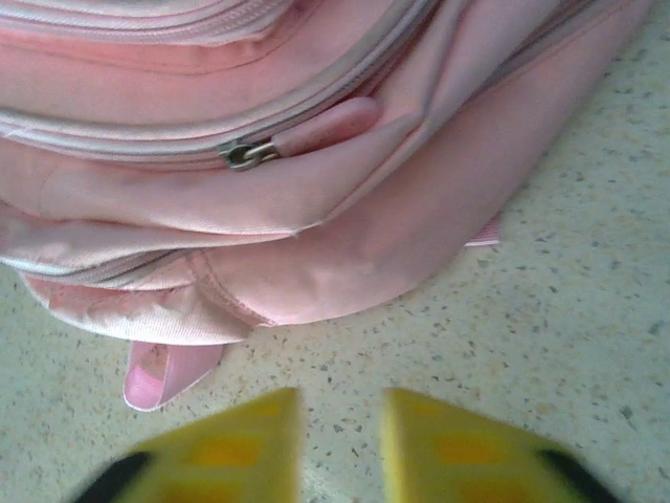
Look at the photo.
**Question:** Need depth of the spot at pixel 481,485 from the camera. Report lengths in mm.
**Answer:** Estimated at 58 mm.

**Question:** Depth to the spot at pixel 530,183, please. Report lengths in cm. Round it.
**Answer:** Depth: 17 cm.

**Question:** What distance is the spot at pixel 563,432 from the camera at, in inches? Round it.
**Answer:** Depth: 6 in.

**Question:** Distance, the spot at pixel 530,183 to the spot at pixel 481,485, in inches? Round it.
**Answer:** Around 5 in.

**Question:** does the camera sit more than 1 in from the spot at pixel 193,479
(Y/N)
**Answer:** Y

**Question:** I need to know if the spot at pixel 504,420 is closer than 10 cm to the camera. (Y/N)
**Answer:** N

